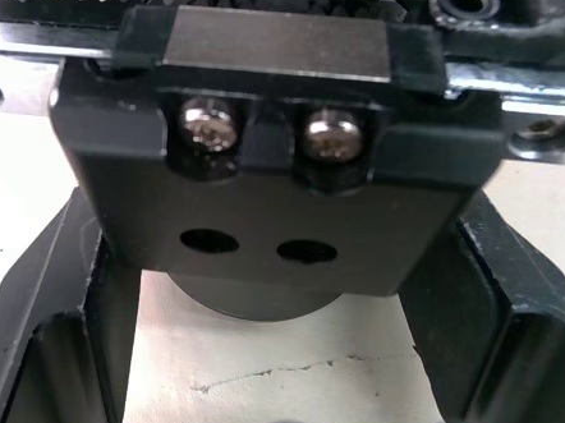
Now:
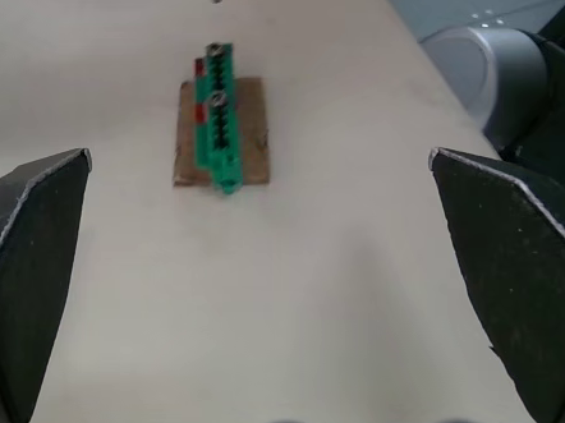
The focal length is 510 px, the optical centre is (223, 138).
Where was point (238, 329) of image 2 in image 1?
out of view
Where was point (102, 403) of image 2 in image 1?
out of view
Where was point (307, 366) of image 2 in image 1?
out of view
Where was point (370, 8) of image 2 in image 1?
out of view
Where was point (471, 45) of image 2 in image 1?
out of view
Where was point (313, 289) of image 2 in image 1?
out of view
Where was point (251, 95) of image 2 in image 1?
out of view
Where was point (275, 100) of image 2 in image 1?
out of view
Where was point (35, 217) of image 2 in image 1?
on the gripper
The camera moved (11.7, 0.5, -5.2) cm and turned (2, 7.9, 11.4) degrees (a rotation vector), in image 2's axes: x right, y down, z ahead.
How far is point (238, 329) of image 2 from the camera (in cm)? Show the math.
Same point in image 1: out of view, so can't triangulate
Estimated depth ≈ 11.6 cm
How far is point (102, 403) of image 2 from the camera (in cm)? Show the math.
Same point in image 1: out of view, so can't triangulate
Estimated depth ≈ 10.7 cm
